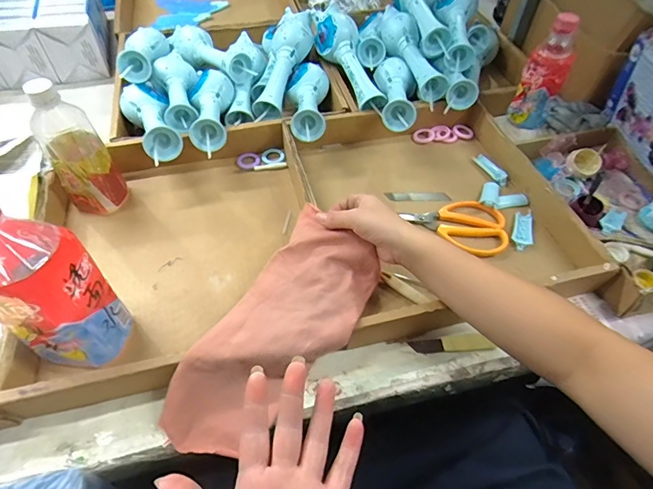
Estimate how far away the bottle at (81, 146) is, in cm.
53.4
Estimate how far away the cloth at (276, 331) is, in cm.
44.3
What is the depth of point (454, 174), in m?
0.546
